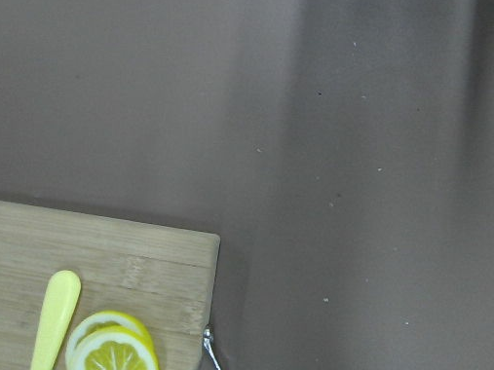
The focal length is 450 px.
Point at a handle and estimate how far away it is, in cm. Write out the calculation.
Location: (60, 296)
Endpoints: (40, 317), (68, 324)
Size in pixels = sqrt((68 - 40)^2 + (324 - 317)^2) = 29 px
Real size: about 2.0 cm
Depth = focal length * real size / size in pixels = 450 * 2.0 / 29 = 31.0 cm
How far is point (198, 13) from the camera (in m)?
0.335
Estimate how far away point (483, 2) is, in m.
0.316
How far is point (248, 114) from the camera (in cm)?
32.2
